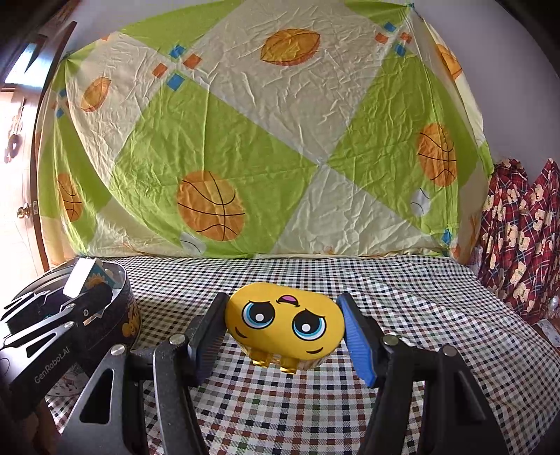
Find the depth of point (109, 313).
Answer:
Roughly 0.170 m
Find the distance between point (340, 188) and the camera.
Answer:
Roughly 0.432 m
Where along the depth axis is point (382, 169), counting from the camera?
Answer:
Roughly 0.417 m
